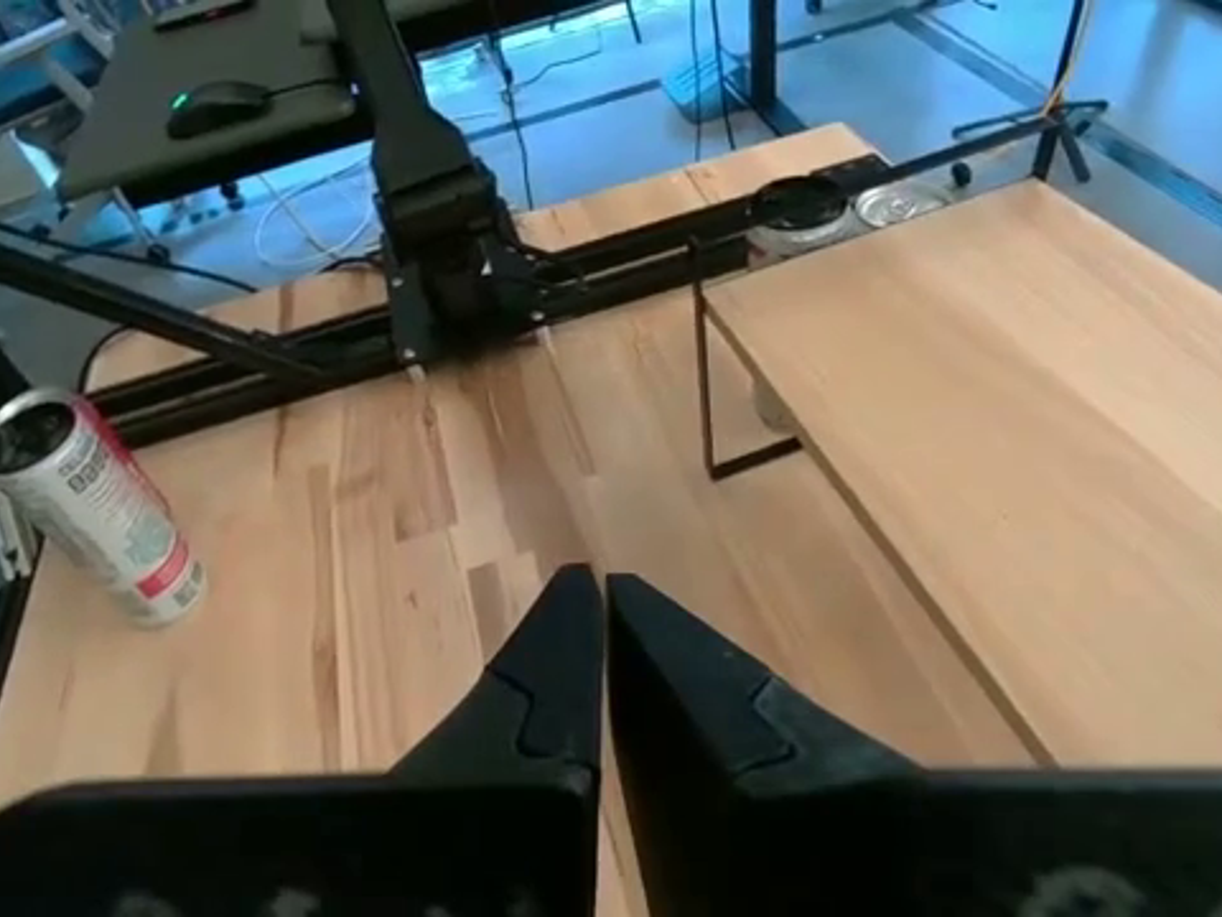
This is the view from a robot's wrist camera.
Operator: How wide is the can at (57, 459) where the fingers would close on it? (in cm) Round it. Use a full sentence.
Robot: The can at (57, 459) is approximately 6 centimeters in width.
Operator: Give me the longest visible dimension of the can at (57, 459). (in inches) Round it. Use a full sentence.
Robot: The object referred to as the can at (57, 459) is roughly 7 inches long.
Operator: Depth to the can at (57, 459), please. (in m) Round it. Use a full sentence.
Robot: The range from the camera to the can at (57, 459) is 0.45 meters.
